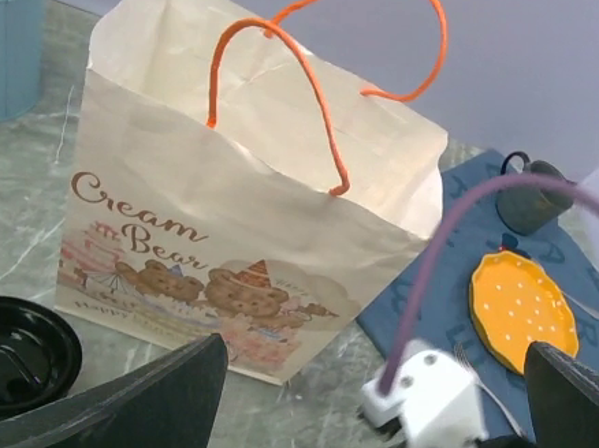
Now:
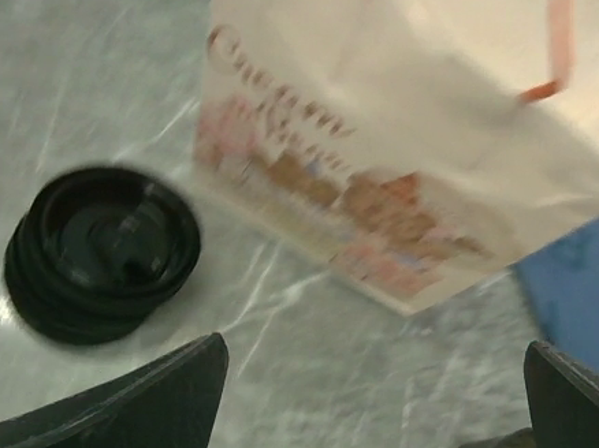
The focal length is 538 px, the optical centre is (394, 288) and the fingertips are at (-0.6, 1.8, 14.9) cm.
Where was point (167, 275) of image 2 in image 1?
[53, 386]
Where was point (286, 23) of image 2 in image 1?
[141, 165]
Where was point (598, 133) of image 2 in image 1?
[397, 207]
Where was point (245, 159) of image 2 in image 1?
[110, 274]
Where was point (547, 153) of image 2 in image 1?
[357, 229]
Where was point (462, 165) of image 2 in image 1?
[297, 248]
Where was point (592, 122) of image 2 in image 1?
[392, 200]
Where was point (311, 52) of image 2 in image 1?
[163, 183]
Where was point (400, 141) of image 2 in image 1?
[245, 238]
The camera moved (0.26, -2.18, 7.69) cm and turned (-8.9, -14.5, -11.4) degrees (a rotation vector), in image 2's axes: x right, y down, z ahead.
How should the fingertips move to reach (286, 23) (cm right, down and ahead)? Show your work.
Match in image 1: (141, 165)
Lens distortion: small, but the parallax is too slight for a reliable depth
Depth ≈ 22.9 cm
Right of the camera ≈ -4.7 cm
Down from the camera ≈ -11.4 cm
Offset = (right, down, depth) − fingertips = (-4.7, -11.4, 22.9) − (-0.6, 1.8, 14.9) = (-4.1, -13.2, 8.0) cm
Between the fingers? no
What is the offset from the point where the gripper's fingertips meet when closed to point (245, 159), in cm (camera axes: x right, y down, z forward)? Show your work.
Match in image 1: (110, 274)
Lens distortion: small, but the parallax is too slight for a reliable depth
Depth ≈ 34.2 cm
Right of the camera ≈ -9.6 cm
Down from the camera ≈ -8.3 cm
Offset = (right, down, depth) − fingertips = (-9.6, -8.3, 34.2) − (-0.6, 1.8, 14.9) = (-9.0, -10.1, 19.3) cm
Between the fingers? no
